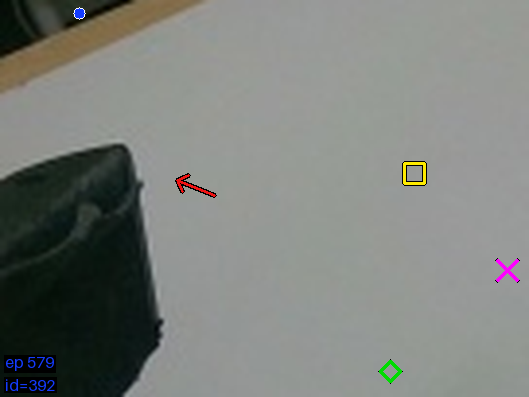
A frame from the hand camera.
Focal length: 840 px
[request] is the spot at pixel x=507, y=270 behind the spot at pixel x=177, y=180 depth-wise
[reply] No.
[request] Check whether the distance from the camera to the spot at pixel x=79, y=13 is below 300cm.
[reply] Yes.
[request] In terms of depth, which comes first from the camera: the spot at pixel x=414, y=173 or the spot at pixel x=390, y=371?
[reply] The spot at pixel x=390, y=371.
